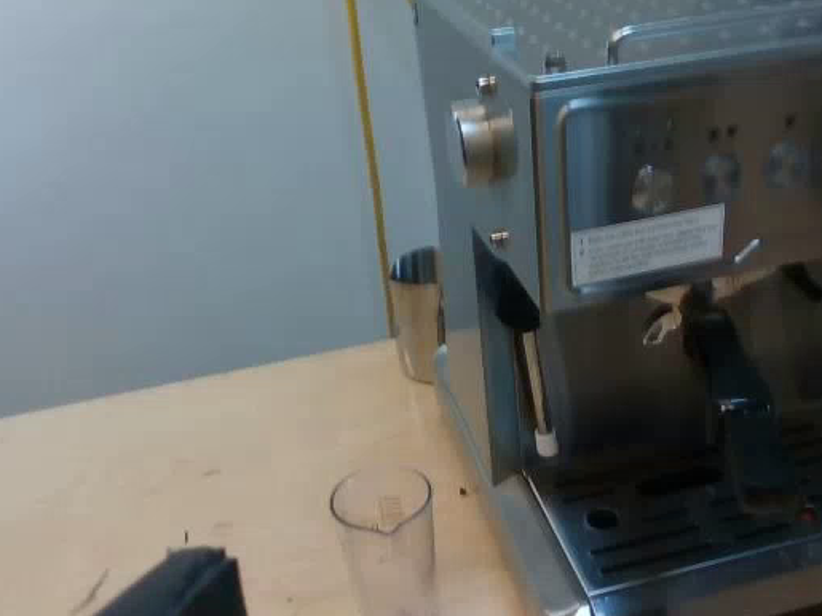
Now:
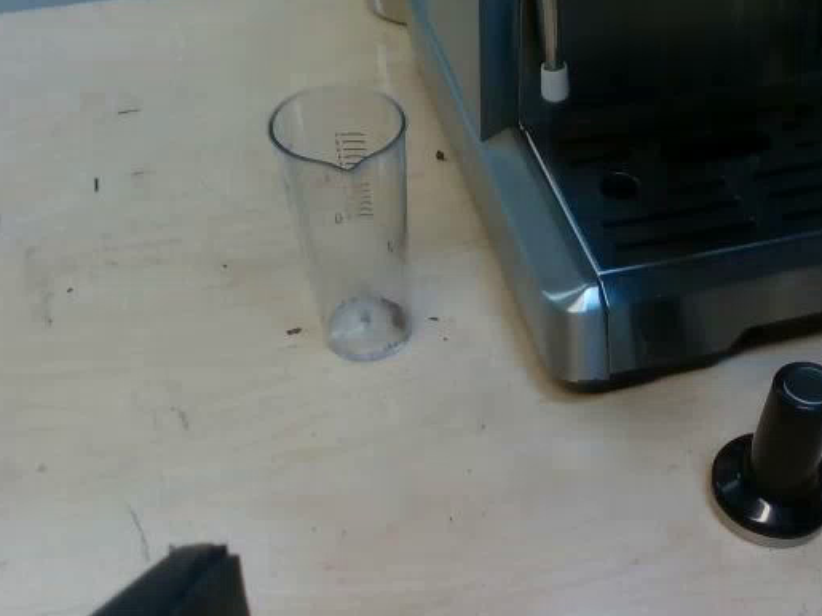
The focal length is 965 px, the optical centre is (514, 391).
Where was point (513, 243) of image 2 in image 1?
[520, 570]
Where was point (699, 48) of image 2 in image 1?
[658, 406]
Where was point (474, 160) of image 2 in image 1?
[489, 499]
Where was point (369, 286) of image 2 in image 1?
[406, 615]
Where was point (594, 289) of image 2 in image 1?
[586, 608]
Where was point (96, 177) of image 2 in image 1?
[186, 530]
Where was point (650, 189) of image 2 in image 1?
[628, 519]
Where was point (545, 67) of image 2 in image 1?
[538, 432]
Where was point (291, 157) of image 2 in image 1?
[345, 525]
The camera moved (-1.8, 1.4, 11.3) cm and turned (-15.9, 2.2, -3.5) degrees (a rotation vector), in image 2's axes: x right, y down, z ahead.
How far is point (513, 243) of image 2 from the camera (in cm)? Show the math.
Match in image 1: (520, 570)
Lens distortion: small
Without the rotation = (520, 570) rotated by (15.9, -2.2, 3.5) degrees = (480, 299)
Disparity in y = 299 - 243 = 56 px
Pixels from centre = 299 - 391 = -92 px
Depth = (focal length · move down - pixels from centre · move ahead) / disparity = (965 · 1.4 - (-92) · 11.3) / 56 = (1351 - (-1039.6)) / 56 = 2390.6 / 56 = 42.7 cm
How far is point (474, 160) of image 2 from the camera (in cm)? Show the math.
Match in image 1: (489, 499)
Lens distortion: small
Without the rotation = (489, 499) rotated by (15.9, -2.2, 3.5) degrees = (453, 226)
Disparity in y = 226 - 160 = 66 px
Pixels from centre = 226 - 391 = -165 px
Depth = (focal length · move down - pixels from centre · move ahead) / disparity = (965 · 1.4 - (-165) · 11.3) / 66 = (1351 - (-1864.5)) / 66 = 3215.5 / 66 = 48.7 cm
